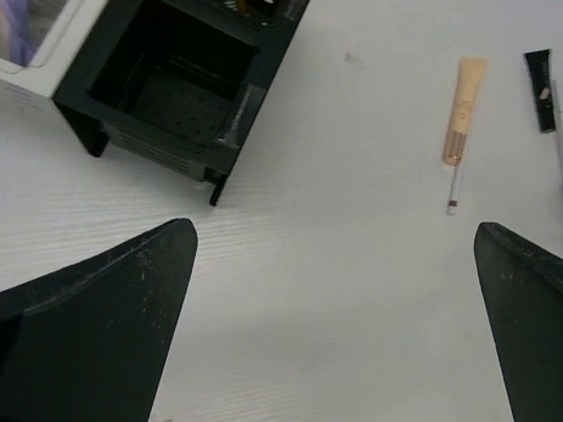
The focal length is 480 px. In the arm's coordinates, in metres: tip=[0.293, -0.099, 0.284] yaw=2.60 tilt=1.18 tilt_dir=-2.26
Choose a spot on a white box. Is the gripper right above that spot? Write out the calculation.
White box: at (17, 77)
Going straight down, the gripper lands at: (241, 277)
Gap right in the image ≈ -0.143 m
Gap up in the image ≈ 0.097 m
Image right, in the arm's axes = (cos(yaw), sin(yaw)) = (cos(2.60), sin(2.60)) = (-0.857, 0.516)
Image up, in the arm's axes = (-sin(yaw), cos(yaw)) = (-0.516, -0.857)
Move = gap right · image right + gap up · image up = -0.143 · (-0.857, 0.516) + 0.097 · (-0.516, -0.857) = (0.072, -0.157) m
New position = tip + move = (0.293, -0.099) + (0.072, -0.157) = (0.365, -0.256) m
Length of the move = √(0.072² + (-0.157)²) = 0.173 m
Lined up (within 0.02 m)? 0.173 ≥ 0.02, so no
